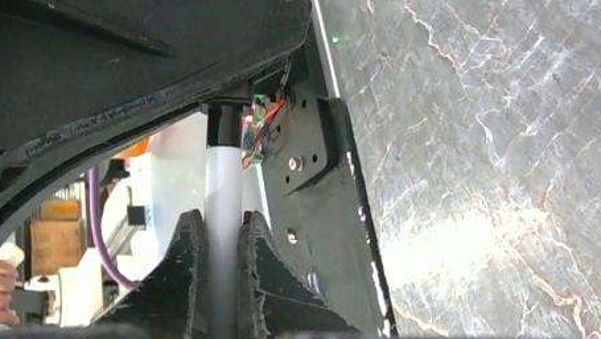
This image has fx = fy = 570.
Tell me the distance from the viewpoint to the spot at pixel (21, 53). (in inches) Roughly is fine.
~5 inches
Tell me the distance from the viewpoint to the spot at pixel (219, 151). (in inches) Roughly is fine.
~5 inches
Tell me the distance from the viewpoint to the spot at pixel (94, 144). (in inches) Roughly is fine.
~5 inches
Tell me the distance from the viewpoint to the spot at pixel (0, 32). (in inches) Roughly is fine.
~5 inches
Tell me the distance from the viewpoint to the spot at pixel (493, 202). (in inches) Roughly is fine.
~10 inches
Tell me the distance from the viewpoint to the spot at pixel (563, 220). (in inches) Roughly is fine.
~9 inches
